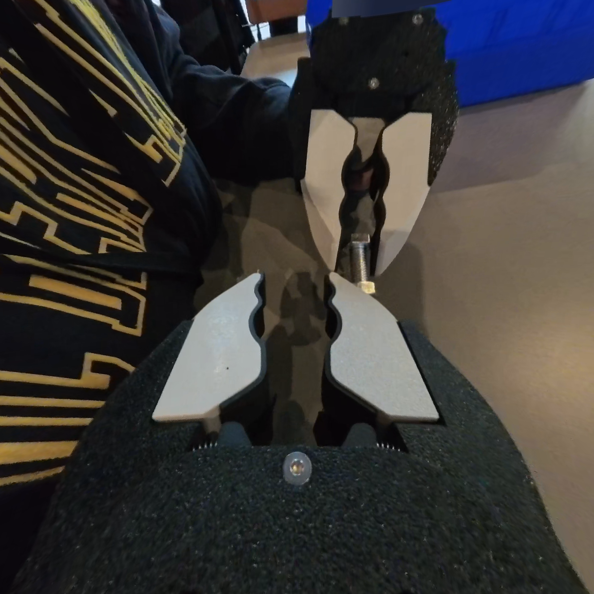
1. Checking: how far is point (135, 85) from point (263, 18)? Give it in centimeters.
49.0 cm.
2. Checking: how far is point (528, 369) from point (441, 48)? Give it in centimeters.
18.9 cm.
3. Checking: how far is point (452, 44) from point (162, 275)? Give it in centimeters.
31.2 cm.
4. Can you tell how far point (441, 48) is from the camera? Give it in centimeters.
13.6 cm.
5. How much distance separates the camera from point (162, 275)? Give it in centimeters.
14.2 cm.
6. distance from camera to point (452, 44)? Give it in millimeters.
221 mm.
